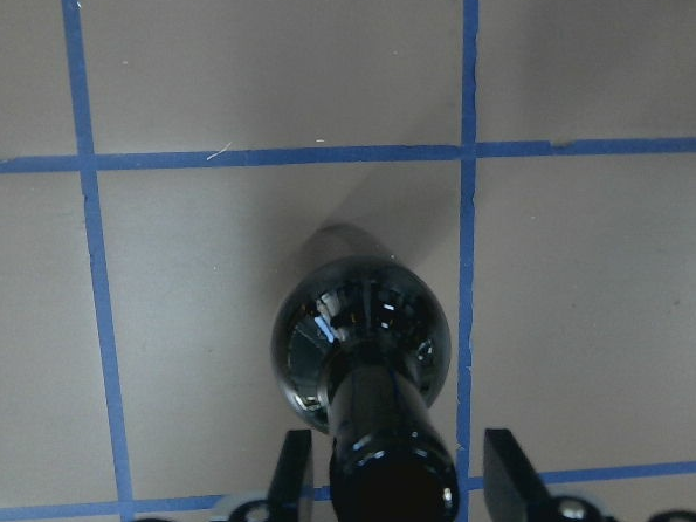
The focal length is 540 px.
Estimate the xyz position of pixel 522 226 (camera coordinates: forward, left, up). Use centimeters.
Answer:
(36.2, -11.7, 2.3)

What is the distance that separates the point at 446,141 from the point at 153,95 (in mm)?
185

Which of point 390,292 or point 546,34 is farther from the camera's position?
point 546,34

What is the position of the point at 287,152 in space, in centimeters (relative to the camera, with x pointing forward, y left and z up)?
(34.5, 3.9, 6.9)

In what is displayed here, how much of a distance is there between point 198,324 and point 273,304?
5.1 cm

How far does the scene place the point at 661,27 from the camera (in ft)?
1.123

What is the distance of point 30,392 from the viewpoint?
1.198ft

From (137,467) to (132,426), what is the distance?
0.102ft

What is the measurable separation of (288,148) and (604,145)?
207 millimetres

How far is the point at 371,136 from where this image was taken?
34.6cm

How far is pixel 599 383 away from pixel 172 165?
330 millimetres

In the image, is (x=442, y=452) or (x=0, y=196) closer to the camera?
(x=442, y=452)

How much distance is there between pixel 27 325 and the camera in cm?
35.7

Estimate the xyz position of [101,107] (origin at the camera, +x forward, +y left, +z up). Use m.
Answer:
(0.334, 0.151, 0.094)

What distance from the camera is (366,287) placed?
203 mm

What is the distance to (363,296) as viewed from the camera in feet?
0.655

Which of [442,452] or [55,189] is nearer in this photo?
[442,452]

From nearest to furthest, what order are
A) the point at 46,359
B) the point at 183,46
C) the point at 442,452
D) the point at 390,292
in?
the point at 442,452 < the point at 390,292 < the point at 183,46 < the point at 46,359

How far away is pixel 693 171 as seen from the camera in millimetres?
361

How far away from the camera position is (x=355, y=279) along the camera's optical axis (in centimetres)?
20.7

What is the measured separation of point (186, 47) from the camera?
1.083ft

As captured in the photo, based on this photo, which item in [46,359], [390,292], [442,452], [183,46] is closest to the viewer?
[442,452]

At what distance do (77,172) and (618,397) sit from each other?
0.399m
